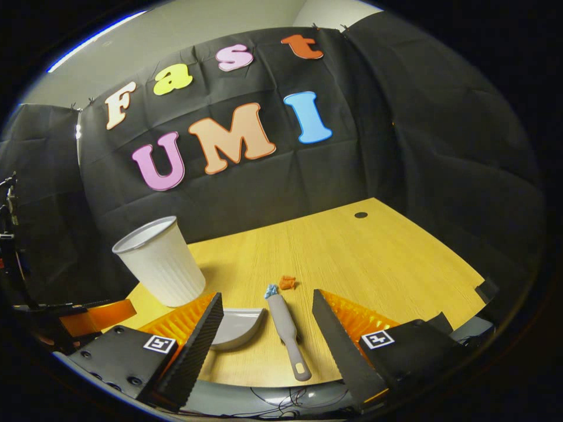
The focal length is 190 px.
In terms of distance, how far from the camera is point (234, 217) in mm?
777

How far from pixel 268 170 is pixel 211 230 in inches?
14.59

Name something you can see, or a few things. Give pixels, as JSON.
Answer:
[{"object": "grey broom", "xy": [287, 331]}]

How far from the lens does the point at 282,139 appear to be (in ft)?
2.269

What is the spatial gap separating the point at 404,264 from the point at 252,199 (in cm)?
59.4

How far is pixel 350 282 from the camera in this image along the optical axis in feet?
1.158

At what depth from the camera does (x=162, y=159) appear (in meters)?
0.674

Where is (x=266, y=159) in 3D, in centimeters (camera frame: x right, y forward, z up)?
(-5.2, 71.2, 22.6)

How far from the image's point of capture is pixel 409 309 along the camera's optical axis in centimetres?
23.5

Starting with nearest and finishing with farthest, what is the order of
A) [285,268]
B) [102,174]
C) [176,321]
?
[176,321] → [285,268] → [102,174]

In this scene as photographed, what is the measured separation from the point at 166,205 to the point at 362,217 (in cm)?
78.8

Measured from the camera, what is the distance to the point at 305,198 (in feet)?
2.536

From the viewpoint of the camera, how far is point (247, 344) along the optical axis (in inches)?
9.69

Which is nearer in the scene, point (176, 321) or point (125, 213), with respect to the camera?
point (176, 321)

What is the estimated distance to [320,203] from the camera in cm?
78.3

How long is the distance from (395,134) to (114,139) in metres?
1.301

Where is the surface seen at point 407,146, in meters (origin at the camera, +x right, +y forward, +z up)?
(0.549, 0.664, 0.329)

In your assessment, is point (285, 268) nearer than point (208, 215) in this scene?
Yes
